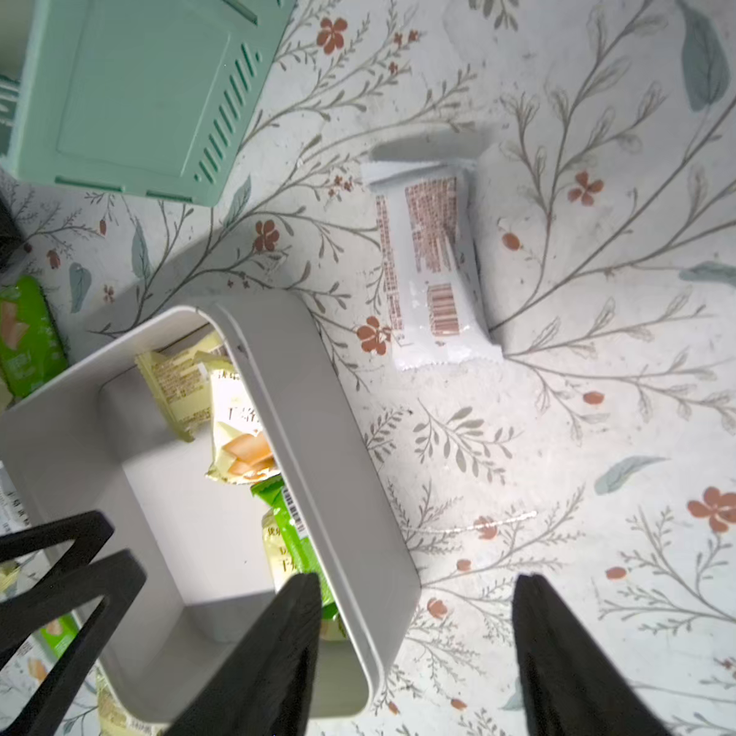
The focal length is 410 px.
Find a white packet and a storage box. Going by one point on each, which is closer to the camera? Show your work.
White packet: pixel (420, 190), depth ≈ 16.8 cm
Storage box: pixel (89, 448), depth ≈ 27.1 cm
Depths: 16.8 < 27.1
Answer: white packet
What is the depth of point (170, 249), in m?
0.239
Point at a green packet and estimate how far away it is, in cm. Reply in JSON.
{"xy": [31, 354], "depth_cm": 27.7}
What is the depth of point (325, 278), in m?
0.210
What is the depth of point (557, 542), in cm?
19.6
